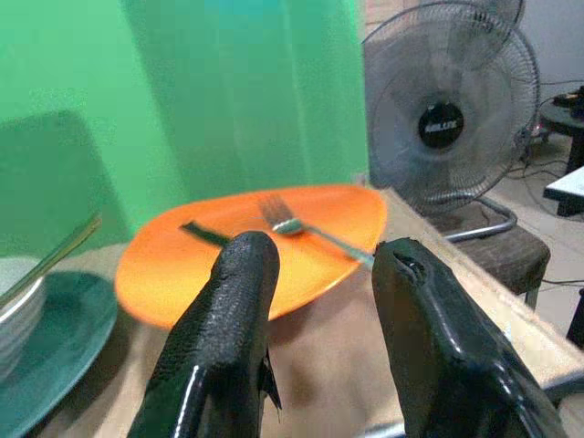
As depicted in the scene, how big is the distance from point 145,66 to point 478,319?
41.6cm

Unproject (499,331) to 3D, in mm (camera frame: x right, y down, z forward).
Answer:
(36, 20, 65)

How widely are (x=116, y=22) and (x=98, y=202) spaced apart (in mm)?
197

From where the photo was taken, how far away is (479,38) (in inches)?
28.03

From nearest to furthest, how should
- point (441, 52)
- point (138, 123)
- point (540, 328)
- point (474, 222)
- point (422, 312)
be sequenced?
point (422, 312) < point (540, 328) < point (138, 123) < point (441, 52) < point (474, 222)

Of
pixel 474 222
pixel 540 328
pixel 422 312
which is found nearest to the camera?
pixel 422 312

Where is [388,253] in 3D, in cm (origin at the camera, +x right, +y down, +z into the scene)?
(2.2, 0.8, 9.0)

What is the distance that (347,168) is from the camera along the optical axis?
1.577 feet

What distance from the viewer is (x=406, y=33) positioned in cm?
70.9

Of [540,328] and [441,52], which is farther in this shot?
[441,52]

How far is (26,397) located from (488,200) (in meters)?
0.934

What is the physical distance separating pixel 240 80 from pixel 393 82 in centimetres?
42.2

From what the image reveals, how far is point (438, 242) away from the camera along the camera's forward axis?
364mm

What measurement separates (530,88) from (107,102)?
75.2cm

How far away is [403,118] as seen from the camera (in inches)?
29.35

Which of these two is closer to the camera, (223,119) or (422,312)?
(422,312)

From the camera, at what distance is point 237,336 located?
6.1 centimetres

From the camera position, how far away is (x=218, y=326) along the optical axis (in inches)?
2.44

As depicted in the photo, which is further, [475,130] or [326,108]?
[475,130]

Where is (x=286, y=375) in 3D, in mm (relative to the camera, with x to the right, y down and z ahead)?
(-6, 105, 250)

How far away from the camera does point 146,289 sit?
10.12 inches

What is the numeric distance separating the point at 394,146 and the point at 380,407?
0.625m

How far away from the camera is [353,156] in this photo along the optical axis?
47.5cm
